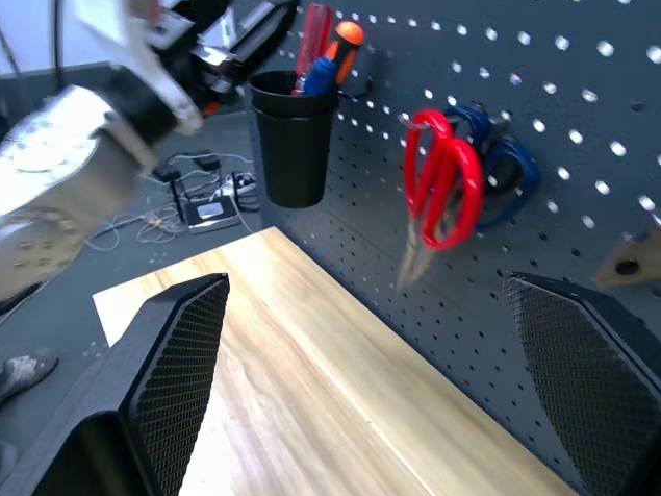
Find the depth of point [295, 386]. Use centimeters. 43.2 centimeters.
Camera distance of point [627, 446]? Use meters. 0.065 meters.
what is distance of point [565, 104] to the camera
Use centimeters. 22.6 centimeters.
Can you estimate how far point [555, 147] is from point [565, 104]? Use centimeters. 2.4 centimeters.
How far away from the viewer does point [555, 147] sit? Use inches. 9.4 inches.
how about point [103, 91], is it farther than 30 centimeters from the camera Nope.
